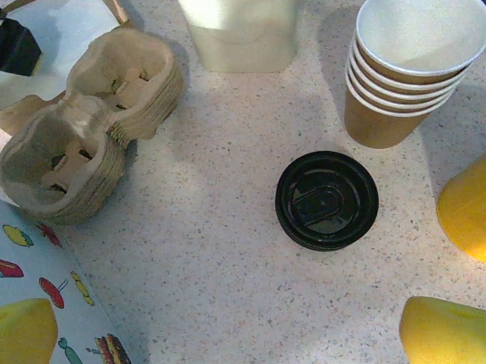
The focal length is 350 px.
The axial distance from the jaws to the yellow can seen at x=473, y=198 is 0.172 metres.
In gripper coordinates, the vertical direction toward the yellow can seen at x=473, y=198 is down.
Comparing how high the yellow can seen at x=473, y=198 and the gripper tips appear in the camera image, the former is higher.
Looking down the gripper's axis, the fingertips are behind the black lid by 0.224 metres.
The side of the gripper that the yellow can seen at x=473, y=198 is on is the right.
